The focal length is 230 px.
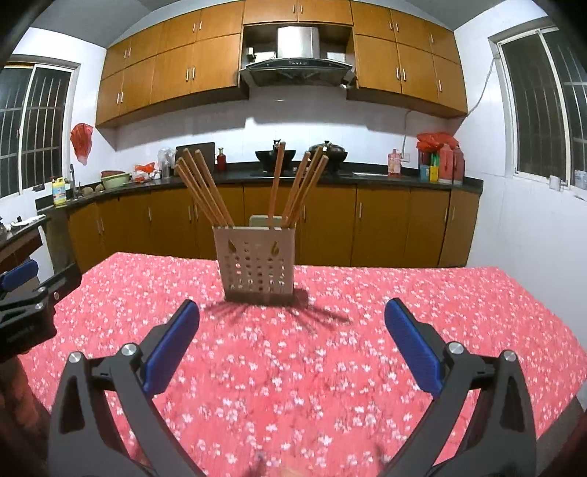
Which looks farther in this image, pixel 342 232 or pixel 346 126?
pixel 346 126

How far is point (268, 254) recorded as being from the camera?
0.356 meters

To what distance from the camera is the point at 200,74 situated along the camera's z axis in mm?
1333

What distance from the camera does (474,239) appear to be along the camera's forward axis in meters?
1.519

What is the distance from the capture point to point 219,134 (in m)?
1.850

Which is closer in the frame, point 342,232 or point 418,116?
point 342,232

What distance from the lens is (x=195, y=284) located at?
0.442 metres

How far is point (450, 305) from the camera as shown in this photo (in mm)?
357

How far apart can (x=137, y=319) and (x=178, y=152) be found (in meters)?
1.980

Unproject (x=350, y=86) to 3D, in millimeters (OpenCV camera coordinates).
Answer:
(490, -1307, 1561)

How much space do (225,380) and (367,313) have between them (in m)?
0.256

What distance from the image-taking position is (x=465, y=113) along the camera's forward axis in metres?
1.380

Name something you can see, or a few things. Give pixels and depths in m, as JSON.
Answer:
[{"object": "beige perforated utensil holder", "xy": [255, 263], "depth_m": 0.364}, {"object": "red floral tablecloth", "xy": [294, 352], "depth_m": 0.283}]

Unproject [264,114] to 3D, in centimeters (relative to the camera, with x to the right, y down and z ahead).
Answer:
(-25.2, -111.8, 179.4)

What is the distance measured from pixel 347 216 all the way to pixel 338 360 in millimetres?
1322

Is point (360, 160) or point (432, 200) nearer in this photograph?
point (432, 200)

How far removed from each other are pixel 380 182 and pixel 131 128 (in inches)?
100.54

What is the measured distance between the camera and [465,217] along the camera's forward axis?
147.7 centimetres
